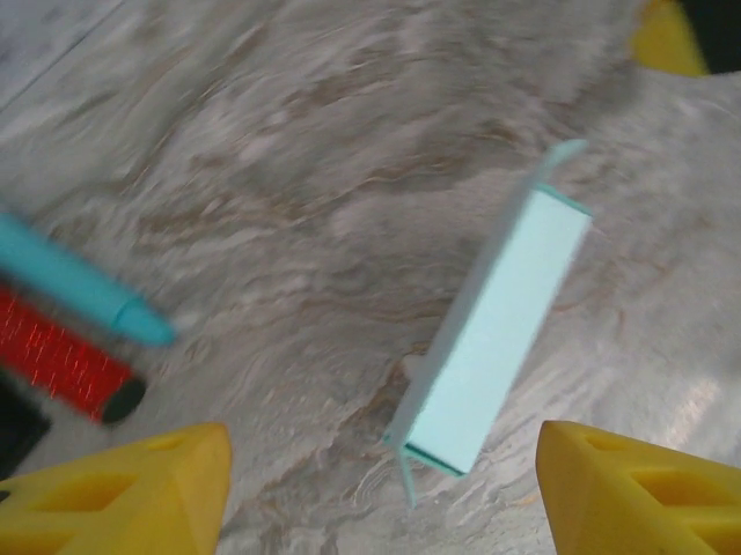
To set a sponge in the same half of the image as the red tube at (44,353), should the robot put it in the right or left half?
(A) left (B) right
A
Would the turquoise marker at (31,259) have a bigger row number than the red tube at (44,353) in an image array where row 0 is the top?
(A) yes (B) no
B
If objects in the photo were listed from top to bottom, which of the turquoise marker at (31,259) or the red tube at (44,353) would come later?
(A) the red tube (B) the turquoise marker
A
